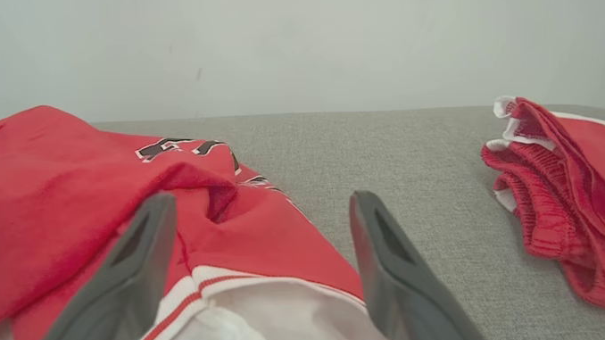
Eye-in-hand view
What is the depth value of the jersey near (64,214) in mm?
Answer: approximately 193 mm
What is the depth value of the spot at (530,113) in mm?
Answer: approximately 275 mm
What is the depth value of the spot at (90,296) in mm?
Answer: approximately 77 mm
What is the depth value of the spot at (485,62) in mm?
Answer: approximately 569 mm
What is the depth value of the spot at (518,59) in mm?
Answer: approximately 568 mm
What is the depth value of the spot at (195,238) in mm?
Answer: approximately 180 mm
